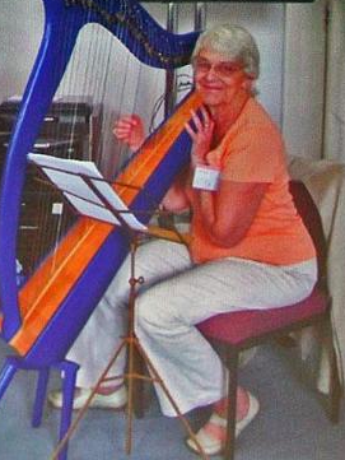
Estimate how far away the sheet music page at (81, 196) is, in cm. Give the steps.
Endpoints: (28, 154), (147, 231)
Actual size ~ 27.8 cm
Size in the image = sqrt((147 - 28)**2 + (231 - 154)**2) = 142 px
Focal length ~ 1030 px
Depth = focal length * actual size / size in the image = 1030 * 27.8 / 142 = 201.6 cm
